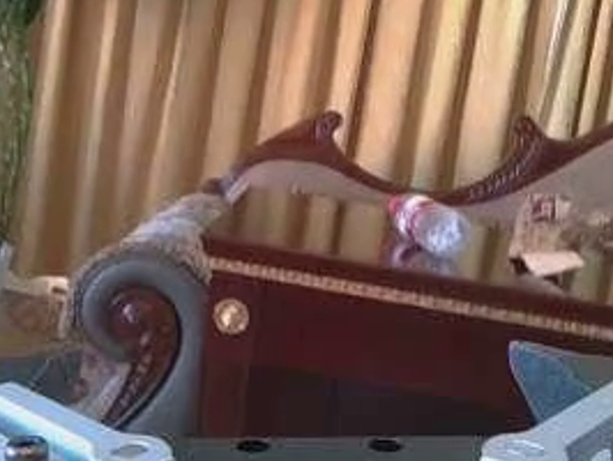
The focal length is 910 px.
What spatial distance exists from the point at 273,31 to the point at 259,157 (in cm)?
71.3

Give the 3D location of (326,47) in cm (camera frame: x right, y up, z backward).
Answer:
(6.7, 65.2, -319.1)

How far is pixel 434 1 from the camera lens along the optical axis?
3153 millimetres

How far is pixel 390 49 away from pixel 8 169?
136.4cm

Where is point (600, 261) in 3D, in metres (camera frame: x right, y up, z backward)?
(0.423, -0.043, -1.347)

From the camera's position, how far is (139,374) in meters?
1.90

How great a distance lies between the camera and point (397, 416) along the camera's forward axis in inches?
58.06

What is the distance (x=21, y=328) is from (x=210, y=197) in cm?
91.2

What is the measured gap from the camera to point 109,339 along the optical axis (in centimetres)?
188.9

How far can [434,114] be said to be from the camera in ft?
10.51

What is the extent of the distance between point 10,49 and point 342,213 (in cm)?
160.1

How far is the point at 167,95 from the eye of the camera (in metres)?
3.26

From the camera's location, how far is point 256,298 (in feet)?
3.74

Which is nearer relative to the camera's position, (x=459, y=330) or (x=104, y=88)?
(x=459, y=330)

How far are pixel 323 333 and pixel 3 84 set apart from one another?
1.79 m

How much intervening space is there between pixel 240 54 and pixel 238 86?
0.12 m

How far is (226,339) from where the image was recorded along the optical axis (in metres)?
1.15

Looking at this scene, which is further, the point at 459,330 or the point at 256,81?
the point at 256,81

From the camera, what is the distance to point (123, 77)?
3.23 metres

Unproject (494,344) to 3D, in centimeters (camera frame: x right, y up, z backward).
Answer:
(22.6, -13.6, -113.0)
